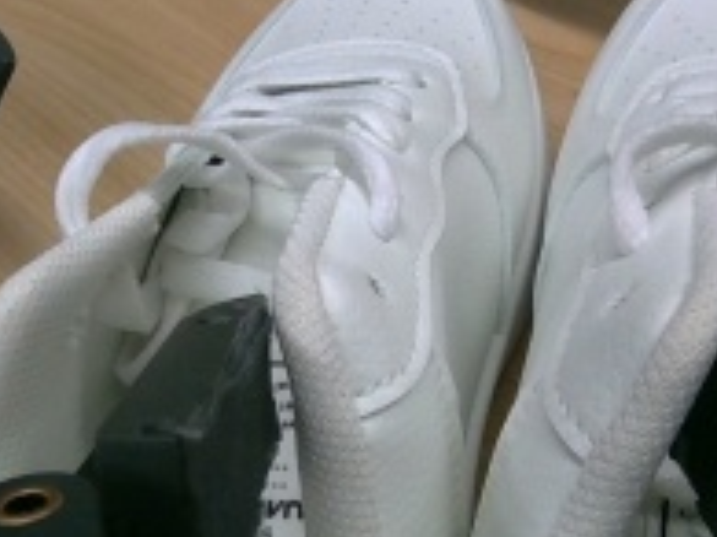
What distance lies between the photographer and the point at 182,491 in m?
0.07

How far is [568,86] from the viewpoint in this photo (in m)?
0.27

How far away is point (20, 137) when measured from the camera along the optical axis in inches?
12.21

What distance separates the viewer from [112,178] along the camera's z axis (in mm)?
283

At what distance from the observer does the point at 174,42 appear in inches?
12.90

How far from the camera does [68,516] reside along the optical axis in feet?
0.21
